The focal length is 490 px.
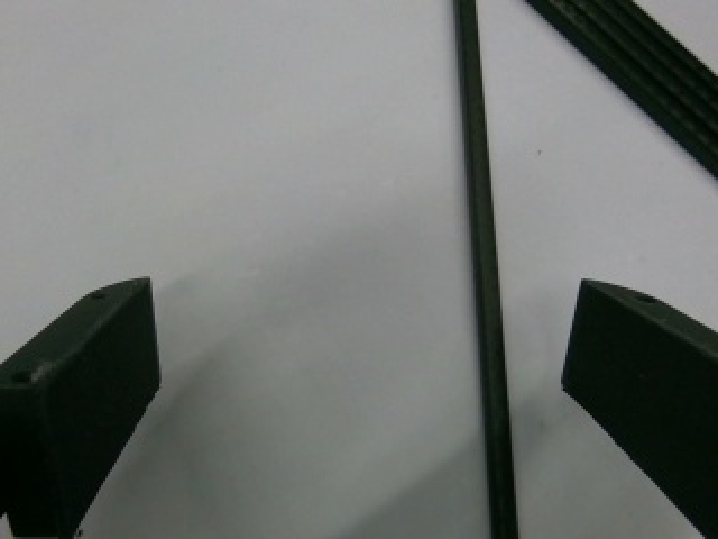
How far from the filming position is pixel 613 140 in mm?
140

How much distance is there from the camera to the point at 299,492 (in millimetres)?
100

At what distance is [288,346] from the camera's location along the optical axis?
0.111m

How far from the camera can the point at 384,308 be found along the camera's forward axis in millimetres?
116

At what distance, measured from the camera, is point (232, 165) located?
0.128 meters

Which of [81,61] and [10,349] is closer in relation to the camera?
[10,349]

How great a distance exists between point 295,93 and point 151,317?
0.083 meters

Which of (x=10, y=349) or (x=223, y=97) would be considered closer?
(x=10, y=349)

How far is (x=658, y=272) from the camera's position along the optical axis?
126mm

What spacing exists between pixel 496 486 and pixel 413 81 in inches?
4.24

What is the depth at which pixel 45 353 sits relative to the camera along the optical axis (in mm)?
60

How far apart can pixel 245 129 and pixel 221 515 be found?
0.096 m

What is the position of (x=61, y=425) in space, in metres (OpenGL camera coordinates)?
(-0.037, -0.019, -0.057)

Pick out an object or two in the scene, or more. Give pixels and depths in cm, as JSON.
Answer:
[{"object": "strip", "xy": [674, 102], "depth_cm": 14.3}, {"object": "rod", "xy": [483, 270], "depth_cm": 12.1}]

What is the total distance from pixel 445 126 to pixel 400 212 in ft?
0.099

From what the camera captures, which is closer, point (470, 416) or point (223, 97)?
point (470, 416)

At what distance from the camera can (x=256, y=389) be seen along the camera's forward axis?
0.107 meters

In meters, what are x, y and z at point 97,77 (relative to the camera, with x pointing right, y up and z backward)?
(-0.077, 0.056, -0.136)
